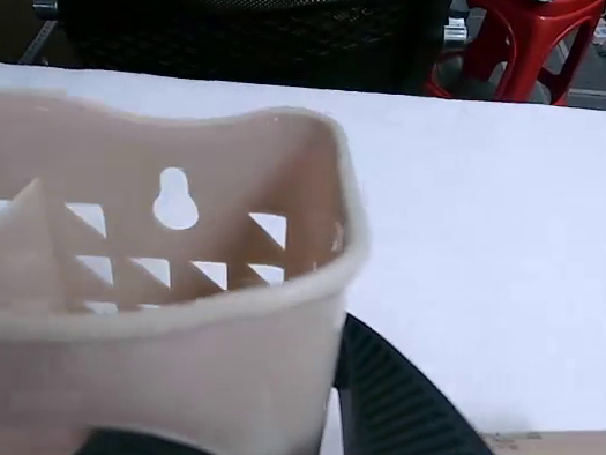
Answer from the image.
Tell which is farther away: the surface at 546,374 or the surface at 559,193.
The surface at 559,193
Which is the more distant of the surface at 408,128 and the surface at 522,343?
The surface at 408,128
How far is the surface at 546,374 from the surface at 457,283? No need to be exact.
61 mm
